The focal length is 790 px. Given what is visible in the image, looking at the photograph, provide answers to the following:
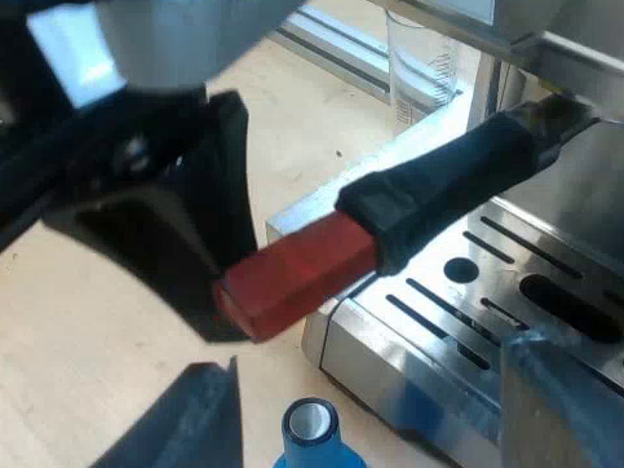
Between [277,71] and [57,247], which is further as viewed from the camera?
[277,71]

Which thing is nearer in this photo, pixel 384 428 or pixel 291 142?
pixel 384 428

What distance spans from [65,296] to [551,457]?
439 mm

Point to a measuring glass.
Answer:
(421, 57)

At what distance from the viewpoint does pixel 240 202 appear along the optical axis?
0.241 meters

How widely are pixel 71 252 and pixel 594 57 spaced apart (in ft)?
1.263

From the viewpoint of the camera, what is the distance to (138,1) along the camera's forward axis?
0.559 feet

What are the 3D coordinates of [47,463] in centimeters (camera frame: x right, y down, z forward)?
(-13.5, 11.7, 41.6)

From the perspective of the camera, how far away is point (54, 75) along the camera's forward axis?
20.0cm

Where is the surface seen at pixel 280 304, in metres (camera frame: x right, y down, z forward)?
(-0.009, 0.020, 0.224)

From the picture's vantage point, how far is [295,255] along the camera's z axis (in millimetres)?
234

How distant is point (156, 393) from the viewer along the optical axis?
1.446 feet

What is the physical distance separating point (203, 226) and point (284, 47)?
493 mm

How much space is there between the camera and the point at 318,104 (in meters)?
0.626

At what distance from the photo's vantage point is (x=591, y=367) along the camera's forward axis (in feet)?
1.190

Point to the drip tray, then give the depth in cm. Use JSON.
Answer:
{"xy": [576, 329], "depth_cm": 37.9}

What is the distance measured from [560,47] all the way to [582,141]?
0.514 feet

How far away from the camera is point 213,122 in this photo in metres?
0.231

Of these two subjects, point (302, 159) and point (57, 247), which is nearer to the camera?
point (57, 247)
